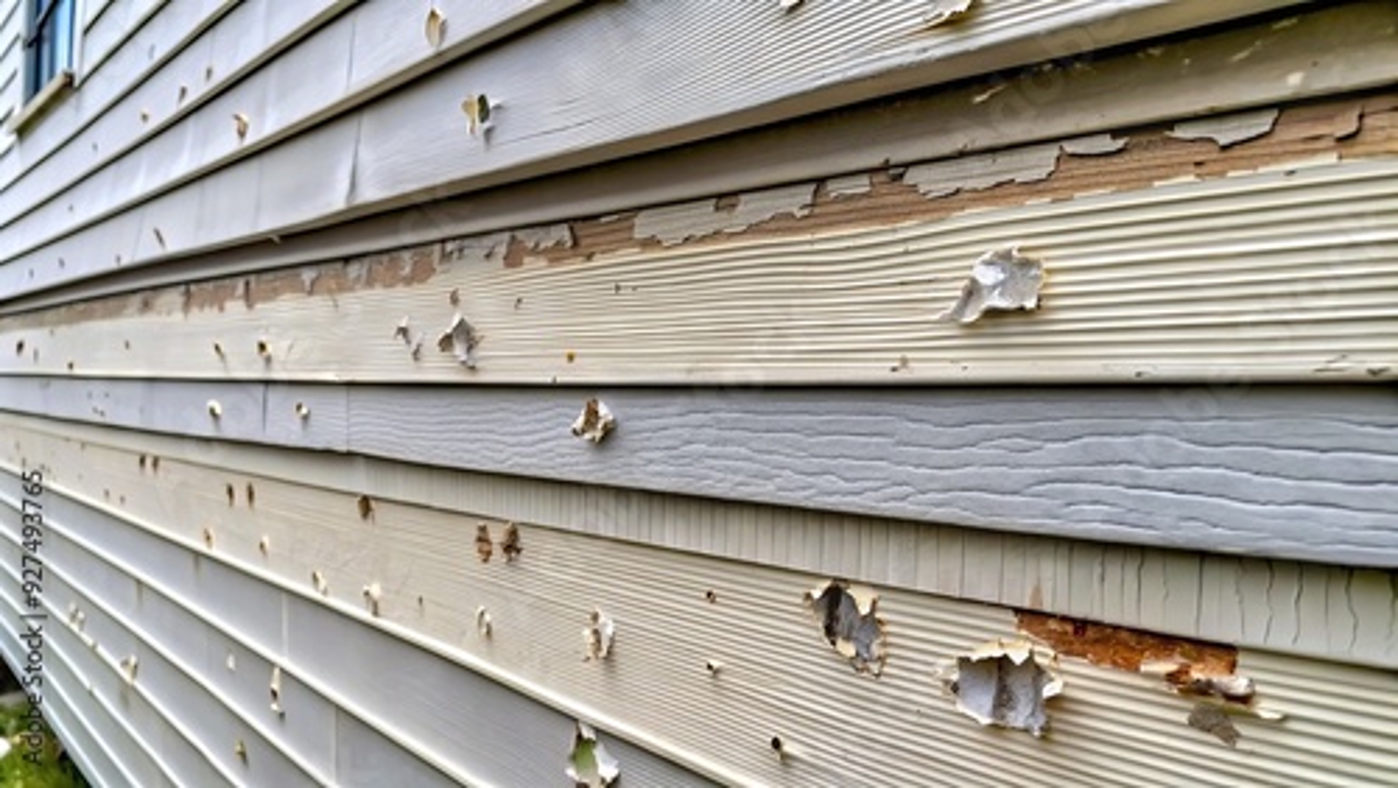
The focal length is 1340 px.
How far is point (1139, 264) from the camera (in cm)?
45.1
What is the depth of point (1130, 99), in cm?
45.1
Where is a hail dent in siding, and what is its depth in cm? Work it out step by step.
Location: (1002, 686)
Edges: (938, 672), (1052, 697)
Apparent size = √((1052 − 938)² + (697 − 672)²) = 117 px
Physical size ≈ 4.3 cm
Depth = focal length × physical size ÷ apparent size = 1340 × 4.3 ÷ 117 = 49.2 cm
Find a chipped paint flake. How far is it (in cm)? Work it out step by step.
Location: (719, 216)
Edges: (636, 230), (815, 197)
Apparent size = √((815 − 636)² + (230 − 197)²) = 182 px
Physical size ≈ 8.3 cm
Depth = focal length × physical size ÷ apparent size = 1340 × 8.3 ÷ 182 = 61.1 cm
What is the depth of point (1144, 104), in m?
0.447
